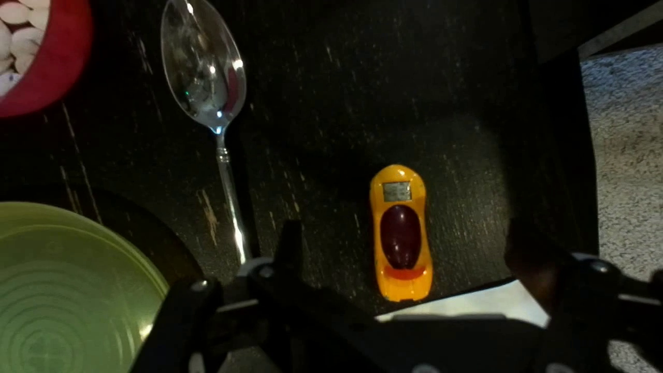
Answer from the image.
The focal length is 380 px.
- How far does the spoon at <204, 67> lie from the point of view of this shot (cm)?
- 20.5 cm.
- How wide does the hand have to open to take the small orange-yellow toy car at <402, 282> (cm)?
- 2.9 cm.
- Give the true size of the small orange-yellow toy car at <402, 282> along its longest axis. In cm, please.
- 7.3 cm.
